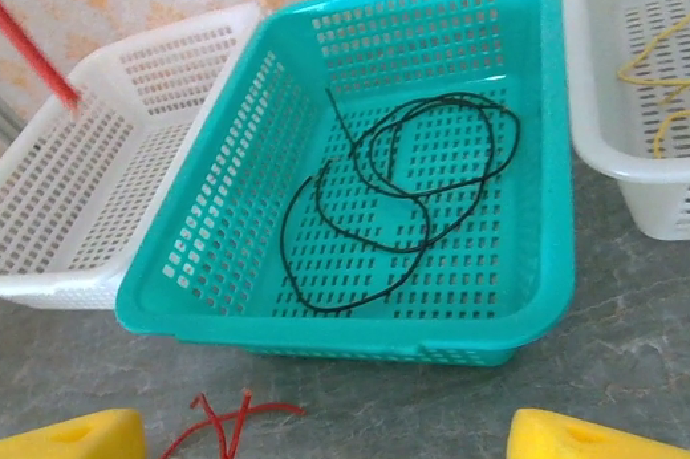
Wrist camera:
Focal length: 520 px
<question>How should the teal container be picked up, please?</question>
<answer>Please grip it by its rim and keep it level so that nothing inside falls out.</answer>
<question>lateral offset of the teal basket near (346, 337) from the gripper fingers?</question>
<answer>right: 0.4 in</answer>
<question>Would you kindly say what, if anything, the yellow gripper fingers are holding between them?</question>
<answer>The gripper does not appear to be holding anything, as its yellow fingers are spread wide apart.</answer>
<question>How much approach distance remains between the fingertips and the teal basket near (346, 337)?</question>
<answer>around 5.1 in</answer>
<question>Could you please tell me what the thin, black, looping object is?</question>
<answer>A black cord or wire</answer>
